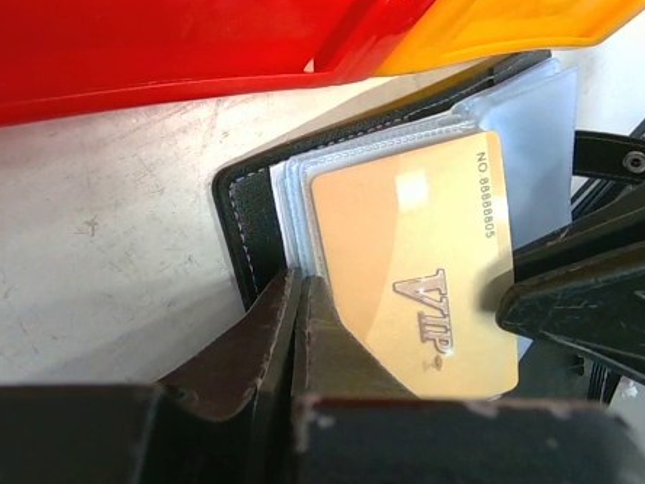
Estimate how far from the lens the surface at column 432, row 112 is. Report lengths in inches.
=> 6.7 inches
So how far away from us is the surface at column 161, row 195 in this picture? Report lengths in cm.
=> 12.4 centimeters
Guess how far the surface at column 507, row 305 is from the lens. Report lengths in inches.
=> 6.3 inches
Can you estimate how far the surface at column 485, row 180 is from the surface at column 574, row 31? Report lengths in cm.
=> 5.9 centimeters
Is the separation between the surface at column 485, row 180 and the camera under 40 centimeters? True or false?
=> True
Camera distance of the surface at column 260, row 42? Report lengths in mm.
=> 89 millimeters
